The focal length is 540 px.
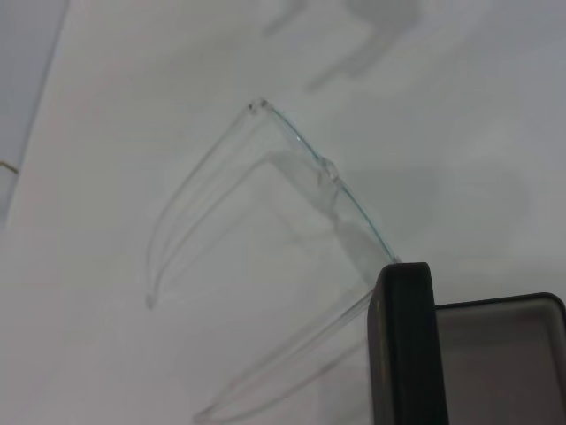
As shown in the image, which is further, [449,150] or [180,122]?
[180,122]

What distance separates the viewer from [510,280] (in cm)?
32.2

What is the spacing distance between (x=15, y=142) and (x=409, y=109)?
339 millimetres

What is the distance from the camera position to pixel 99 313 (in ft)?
1.336

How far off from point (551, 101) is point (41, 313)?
0.393m

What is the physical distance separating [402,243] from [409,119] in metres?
0.084

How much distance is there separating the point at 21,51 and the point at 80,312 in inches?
9.94

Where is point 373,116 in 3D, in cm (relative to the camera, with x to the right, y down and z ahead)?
(6.7, -6.9, 37.5)

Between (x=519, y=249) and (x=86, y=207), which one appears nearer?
(x=519, y=249)

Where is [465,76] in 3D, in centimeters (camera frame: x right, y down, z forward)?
(12.3, -9.1, 35.5)

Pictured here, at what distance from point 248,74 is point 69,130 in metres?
0.166

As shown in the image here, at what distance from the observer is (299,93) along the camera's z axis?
401 mm

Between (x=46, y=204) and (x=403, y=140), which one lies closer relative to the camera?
(x=403, y=140)

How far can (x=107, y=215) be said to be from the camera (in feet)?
1.409

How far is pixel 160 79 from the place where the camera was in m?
0.442

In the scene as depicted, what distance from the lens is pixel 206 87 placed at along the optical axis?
427mm

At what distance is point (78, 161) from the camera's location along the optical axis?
451 mm

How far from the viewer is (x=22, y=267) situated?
44.1cm

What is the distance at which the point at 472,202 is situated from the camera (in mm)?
331

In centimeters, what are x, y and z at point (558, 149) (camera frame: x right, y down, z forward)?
(17.1, -4.0, 33.2)

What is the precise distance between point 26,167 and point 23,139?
0.030 metres
